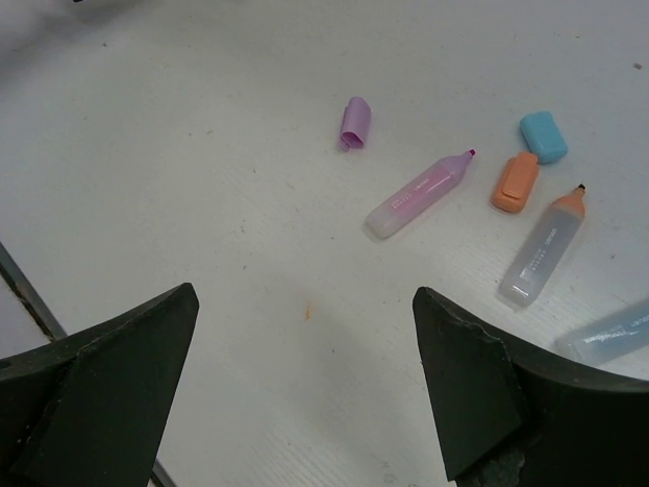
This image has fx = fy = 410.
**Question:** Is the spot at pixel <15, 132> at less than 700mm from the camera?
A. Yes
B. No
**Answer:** A. Yes

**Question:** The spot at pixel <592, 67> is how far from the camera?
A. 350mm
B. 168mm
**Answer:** A. 350mm

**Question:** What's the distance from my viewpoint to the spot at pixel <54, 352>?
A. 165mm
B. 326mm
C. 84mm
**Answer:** C. 84mm

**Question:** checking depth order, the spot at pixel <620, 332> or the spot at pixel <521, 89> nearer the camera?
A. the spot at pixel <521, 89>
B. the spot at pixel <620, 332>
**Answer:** B. the spot at pixel <620, 332>

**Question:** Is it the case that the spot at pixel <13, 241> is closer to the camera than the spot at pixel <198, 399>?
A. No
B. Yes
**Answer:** A. No

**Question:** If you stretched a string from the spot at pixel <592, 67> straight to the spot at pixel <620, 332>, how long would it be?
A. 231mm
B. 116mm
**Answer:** A. 231mm

